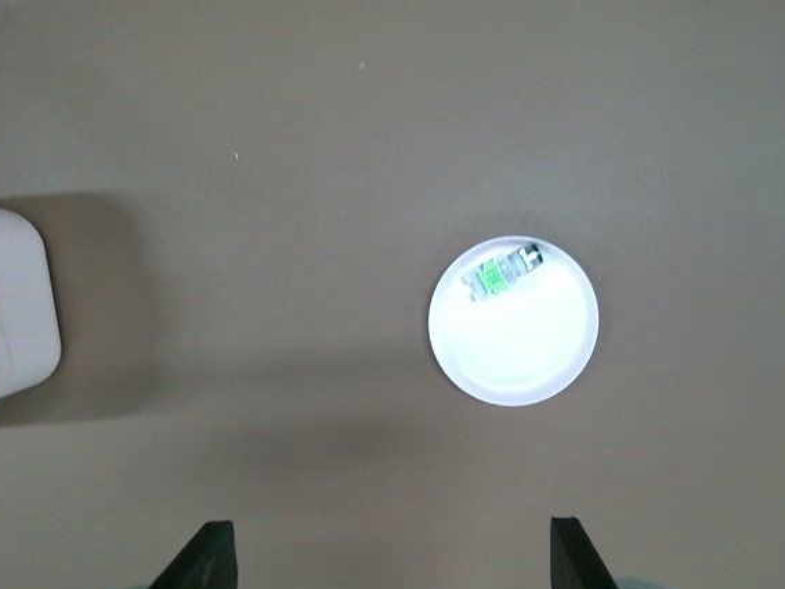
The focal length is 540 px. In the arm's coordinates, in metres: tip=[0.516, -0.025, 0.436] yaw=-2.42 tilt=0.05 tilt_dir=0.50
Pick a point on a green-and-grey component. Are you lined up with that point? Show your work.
Green-and-grey component: at (495, 275)
Where the gripper would land: (433, 347)
Gap right in the picture ≈ 0.067 m
Gap up in the picture ≈ 0.077 m
Picture right, in the arm's axes = (cos(yaw), sin(yaw)) = (cos(-2.42), sin(-2.42)) = (-0.751, -0.661)
Picture up, in the arm's axes = (-sin(yaw), cos(yaw)) = (0.661, -0.751)
Move = gap right × picture right + gap up × picture up = 0.067 × (-0.751, -0.661) + 0.077 × (0.661, -0.751) = (0.001, -0.102) m
Target = tip + move = (0.516, -0.025) + (0.001, -0.102) = (0.517, -0.127) m
Distance to move = √(0.001² + (-0.102)²) = 0.102 m
Lined up (within 0.02 m)? 0.102 ≥ 0.02, so no
